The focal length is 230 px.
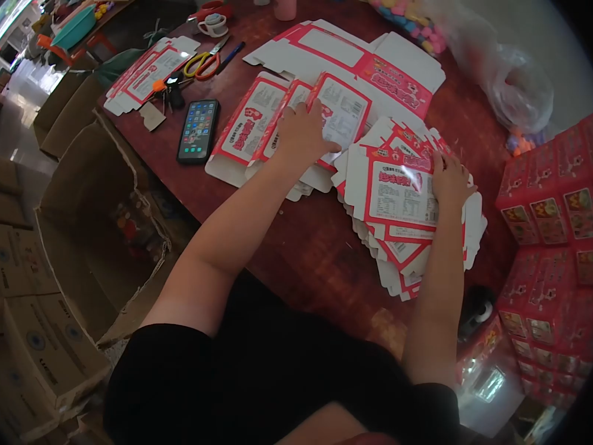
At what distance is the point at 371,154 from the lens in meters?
0.405

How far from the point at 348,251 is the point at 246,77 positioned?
18.89 inches

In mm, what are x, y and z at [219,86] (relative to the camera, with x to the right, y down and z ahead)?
(-189, -345, 475)

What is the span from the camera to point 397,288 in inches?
16.54

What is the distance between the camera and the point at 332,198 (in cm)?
44.5

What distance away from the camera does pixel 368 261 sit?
0.442m

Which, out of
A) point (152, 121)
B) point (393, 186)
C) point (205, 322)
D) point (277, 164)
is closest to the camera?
point (205, 322)

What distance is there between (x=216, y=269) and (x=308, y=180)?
24.5 centimetres

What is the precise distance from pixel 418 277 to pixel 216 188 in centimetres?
45.4

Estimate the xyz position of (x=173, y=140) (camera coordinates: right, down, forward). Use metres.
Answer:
(-0.281, -0.190, 0.446)

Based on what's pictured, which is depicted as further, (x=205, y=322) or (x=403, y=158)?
(x=403, y=158)

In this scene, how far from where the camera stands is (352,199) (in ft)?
1.327

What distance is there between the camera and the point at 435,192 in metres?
0.393

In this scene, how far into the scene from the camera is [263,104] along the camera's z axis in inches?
16.86

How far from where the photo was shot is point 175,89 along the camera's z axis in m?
0.447

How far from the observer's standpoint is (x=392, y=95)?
1.561 feet

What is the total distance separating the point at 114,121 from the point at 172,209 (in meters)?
0.343

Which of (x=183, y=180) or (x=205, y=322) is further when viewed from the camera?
(x=183, y=180)

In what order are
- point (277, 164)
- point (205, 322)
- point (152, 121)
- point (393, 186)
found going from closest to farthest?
point (205, 322)
point (277, 164)
point (393, 186)
point (152, 121)

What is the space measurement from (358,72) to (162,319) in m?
0.637

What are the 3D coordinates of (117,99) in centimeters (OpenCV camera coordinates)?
(-52.3, -36.8, 44.5)

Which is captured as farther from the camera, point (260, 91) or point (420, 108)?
point (420, 108)

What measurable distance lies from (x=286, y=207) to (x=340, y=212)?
0.108m
